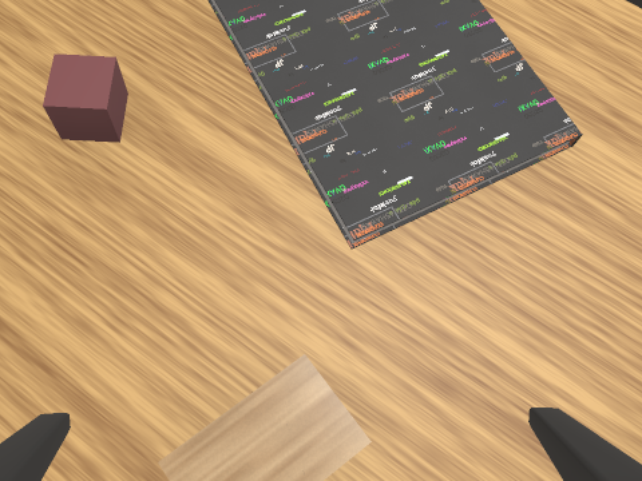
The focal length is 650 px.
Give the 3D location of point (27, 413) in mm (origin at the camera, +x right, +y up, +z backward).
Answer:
(-124, -73, -269)

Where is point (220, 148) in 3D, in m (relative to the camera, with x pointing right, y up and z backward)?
(-0.051, 0.046, -0.324)

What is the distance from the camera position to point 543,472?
10.89 inches

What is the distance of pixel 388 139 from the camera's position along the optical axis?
319 millimetres

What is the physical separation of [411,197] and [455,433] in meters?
0.107

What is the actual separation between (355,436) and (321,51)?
0.643 feet

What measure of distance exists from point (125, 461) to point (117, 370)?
3.8 centimetres

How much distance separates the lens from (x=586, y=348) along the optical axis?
0.299 metres

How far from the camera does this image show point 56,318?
0.935 feet

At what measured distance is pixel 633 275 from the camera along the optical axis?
0.314 metres

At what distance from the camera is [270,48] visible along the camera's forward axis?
0.335m

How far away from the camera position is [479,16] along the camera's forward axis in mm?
352

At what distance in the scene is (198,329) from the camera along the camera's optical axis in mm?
288

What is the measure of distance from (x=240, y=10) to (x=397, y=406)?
217 mm
